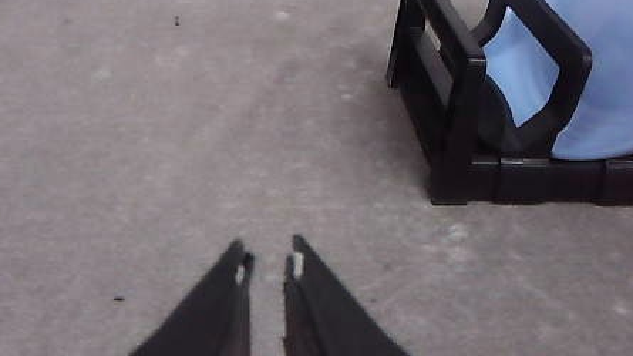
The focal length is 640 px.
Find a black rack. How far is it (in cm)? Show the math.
Location: (482, 158)
Opposite edges: (545, 201), (547, 3)
Apparent span = √((547 − 545)² + (201 − 3)²) = 198 px
Physical span ≈ 9.7 cm
Depth = focal length × physical span ÷ apparent span = 640 × 9.7 ÷ 198 = 31.4 cm
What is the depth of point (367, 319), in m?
0.09
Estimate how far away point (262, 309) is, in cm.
25.4
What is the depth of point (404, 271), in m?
0.28
